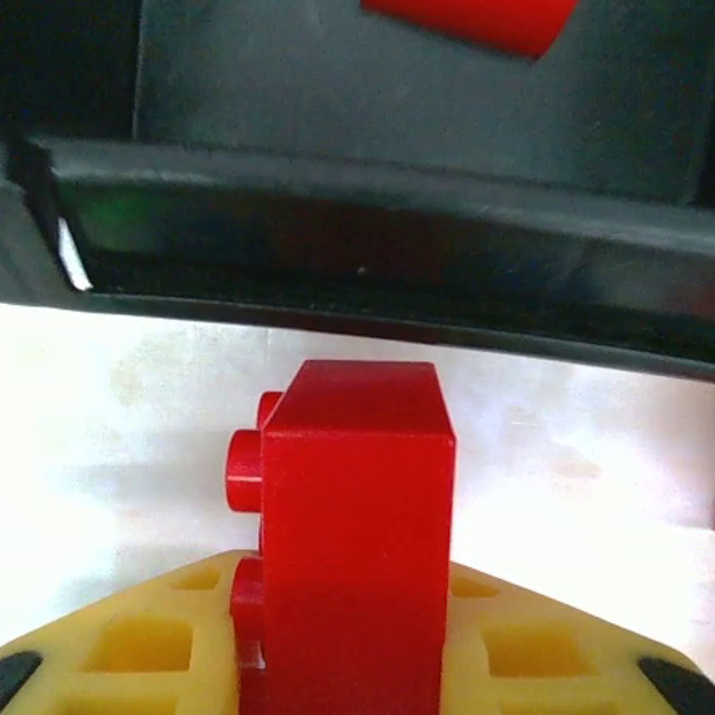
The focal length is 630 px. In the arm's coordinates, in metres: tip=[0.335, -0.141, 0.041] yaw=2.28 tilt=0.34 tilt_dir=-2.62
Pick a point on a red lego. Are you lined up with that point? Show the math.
Red lego: at (352, 497)
Where the gripper would land: (338, 589)
Error right in the picture ~ -0.001 m
Error up in the picture ~ 0.025 m
Picture right, in the arm's axes = (cos(yaw), sin(yaw)) = (cos(2.28), sin(2.28)) = (-0.651, 0.759)
Picture up, in the arm's axes = (-sin(yaw), cos(yaw)) = (-0.759, -0.651)
Move = error right * picture right + error up * picture up = -0.001 * (-0.651, 0.759) + 0.025 * (-0.759, -0.651) = (-0.018, -0.017) m
Target = tip + move = (0.335, -0.141) + (-0.018, -0.017) = (0.317, -0.158) m
Length of the move = sqrt((-0.018)**2 + (-0.017)**2) = 0.025 m
Lined up (within 0.02 m)? 0.025 >= 0.02, so no
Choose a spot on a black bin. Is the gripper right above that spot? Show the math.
Black bin: at (441, 267)
Where the gripper would land: (338, 589)
Error right in the picture ~ 0.012 m
Error up in the picture ~ 0.048 m
Picture right, in the arm's axes = (cos(yaw), sin(yaw)) = (cos(2.28), sin(2.28)) = (-0.651, 0.759)
Picture up, in the arm's axes = (-sin(yaw), cos(yaw)) = (-0.759, -0.651)
Move = error right * picture right + error up * picture up = 0.012 * (-0.651, 0.759) + 0.048 * (-0.759, -0.651) = (-0.044, -0.022) m
Target = tip + move = (0.335, -0.141) + (-0.044, -0.022) = (0.291, -0.163) m
Length of the move = sqrt((-0.044)**2 + (-0.022)**2) = 0.049 m
Lined up (within 0.02 m)? 0.049 >= 0.02, so no
